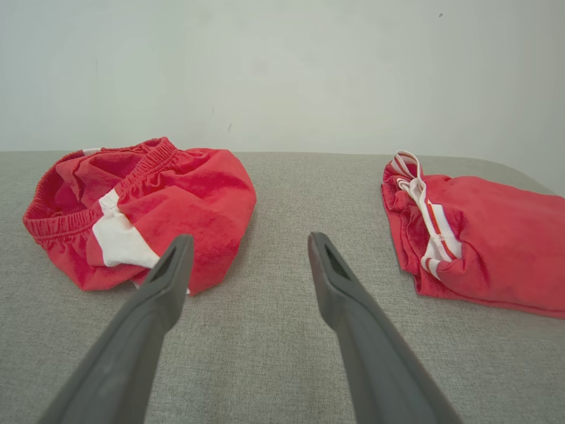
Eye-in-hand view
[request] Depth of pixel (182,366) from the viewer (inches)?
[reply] The depth is 6.5 inches.
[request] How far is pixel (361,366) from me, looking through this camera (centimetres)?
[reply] 6.7 centimetres, roughly.
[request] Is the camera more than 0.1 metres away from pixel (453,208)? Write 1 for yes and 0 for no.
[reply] 1
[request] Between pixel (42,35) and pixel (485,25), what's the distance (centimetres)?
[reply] My estimate is 83.3 centimetres.
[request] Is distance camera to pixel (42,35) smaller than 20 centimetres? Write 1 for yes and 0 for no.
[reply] 0
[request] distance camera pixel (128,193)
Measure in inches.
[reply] Pixel (128,193) sits about 8.4 inches away.
